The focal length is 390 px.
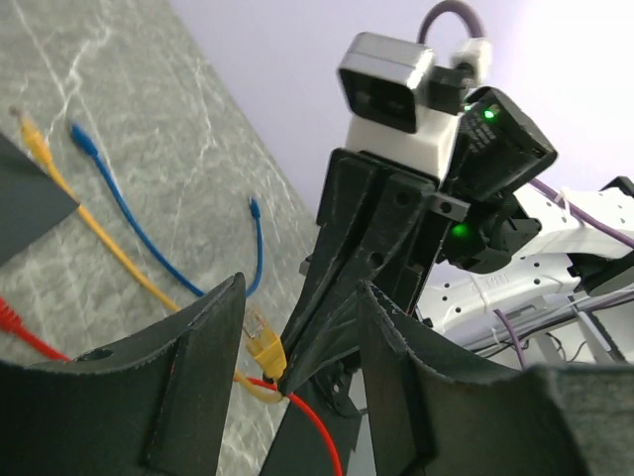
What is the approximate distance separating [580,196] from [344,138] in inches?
17.94

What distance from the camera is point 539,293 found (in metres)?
0.48

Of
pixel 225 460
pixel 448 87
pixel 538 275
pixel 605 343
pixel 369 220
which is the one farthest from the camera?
pixel 605 343

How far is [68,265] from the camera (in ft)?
1.00

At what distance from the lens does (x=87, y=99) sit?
41.3 cm

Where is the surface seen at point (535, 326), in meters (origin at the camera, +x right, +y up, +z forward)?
(0.434, -0.170, 0.759)

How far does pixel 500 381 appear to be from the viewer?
4.1 cm

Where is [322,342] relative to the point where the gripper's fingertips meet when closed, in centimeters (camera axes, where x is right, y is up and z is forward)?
(0.9, -3.3, 4.5)

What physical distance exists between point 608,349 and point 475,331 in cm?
22.2

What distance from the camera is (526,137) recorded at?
232mm

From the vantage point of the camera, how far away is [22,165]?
0.936 feet

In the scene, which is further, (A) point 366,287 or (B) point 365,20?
(B) point 365,20

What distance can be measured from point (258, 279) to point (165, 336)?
42.6cm

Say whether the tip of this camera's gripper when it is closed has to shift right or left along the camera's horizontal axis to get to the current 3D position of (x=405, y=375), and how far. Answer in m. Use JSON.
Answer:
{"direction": "right", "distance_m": 0.022}

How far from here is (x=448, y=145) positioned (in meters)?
0.20

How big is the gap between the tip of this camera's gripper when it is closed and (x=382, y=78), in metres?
0.10

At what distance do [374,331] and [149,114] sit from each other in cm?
49.0

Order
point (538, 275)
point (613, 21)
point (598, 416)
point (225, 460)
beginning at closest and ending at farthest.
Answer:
point (598, 416), point (225, 460), point (538, 275), point (613, 21)

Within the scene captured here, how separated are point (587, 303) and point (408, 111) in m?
0.71

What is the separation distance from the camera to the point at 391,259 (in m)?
0.21

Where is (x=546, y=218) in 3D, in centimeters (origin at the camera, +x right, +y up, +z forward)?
(20.7, 2.0, 34.4)

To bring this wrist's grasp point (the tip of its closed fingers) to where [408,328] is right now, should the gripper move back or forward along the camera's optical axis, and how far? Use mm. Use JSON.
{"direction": "back", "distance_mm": 54}

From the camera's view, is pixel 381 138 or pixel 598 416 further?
pixel 381 138

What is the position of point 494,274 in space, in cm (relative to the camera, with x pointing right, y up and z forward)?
(22.8, -4.3, 49.1)

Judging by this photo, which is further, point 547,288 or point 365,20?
point 365,20

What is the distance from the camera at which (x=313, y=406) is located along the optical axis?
475mm

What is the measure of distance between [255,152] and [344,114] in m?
0.19
